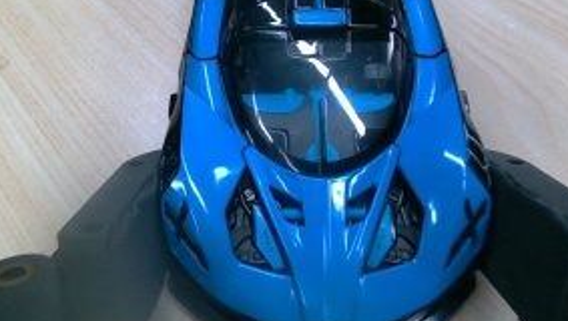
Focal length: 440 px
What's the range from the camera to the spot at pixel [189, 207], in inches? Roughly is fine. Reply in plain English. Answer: The camera is separated from the spot at pixel [189, 207] by 3 in.
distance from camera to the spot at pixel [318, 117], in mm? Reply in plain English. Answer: The range from the camera to the spot at pixel [318, 117] is 79 mm.
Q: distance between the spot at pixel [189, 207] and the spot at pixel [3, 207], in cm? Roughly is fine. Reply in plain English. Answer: Going straight from the spot at pixel [189, 207] to the spot at pixel [3, 207] covers 7 cm.
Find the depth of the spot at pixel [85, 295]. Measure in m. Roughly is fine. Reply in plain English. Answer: The camera is separated from the spot at pixel [85, 295] by 0.06 m.
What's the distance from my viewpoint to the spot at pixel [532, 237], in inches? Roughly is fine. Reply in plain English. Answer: The spot at pixel [532, 237] appears at a camera distance of 3 in.
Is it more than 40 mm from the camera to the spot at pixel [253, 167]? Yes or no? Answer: yes
